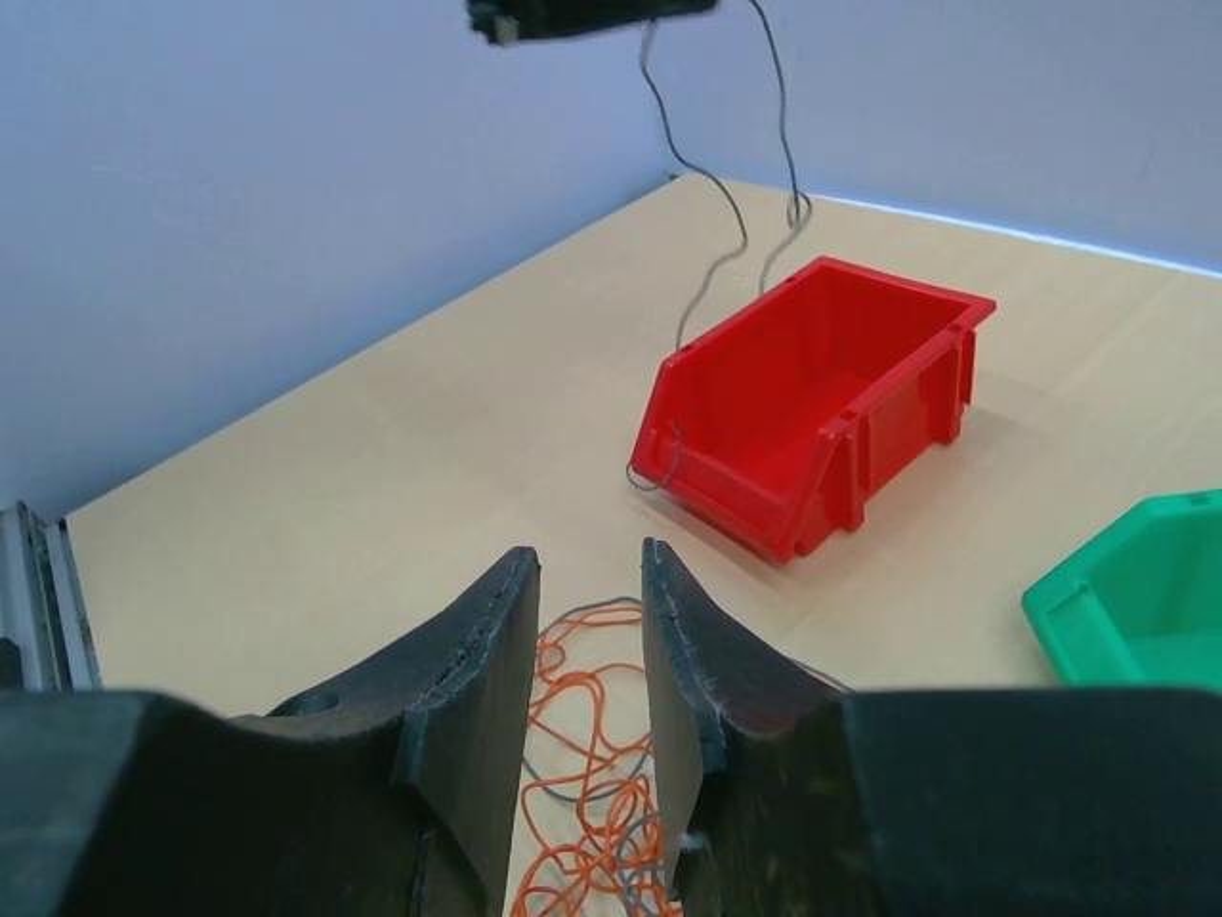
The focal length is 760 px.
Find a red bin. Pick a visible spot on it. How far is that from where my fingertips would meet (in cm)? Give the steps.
Where the fingertips would meet: at (588, 561), depth ≈ 14.9 cm
Red bin: at (808, 400), depth ≈ 49.6 cm
Ahead = object depth - fingertip depth = 49.6 - 14.9 = 34.7 cm
Right of the fingertips ≈ 13.3 cm
Down from the fingertips ≈ -6.1 cm
Distance = sqrt(ahead^2 + right^2 + down^2) = sqrt(34.7^2 + 13.3^2 + (-6.1)^2) = 37.7 cm
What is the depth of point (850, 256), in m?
0.634
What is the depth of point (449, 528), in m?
0.489
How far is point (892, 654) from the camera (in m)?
0.346
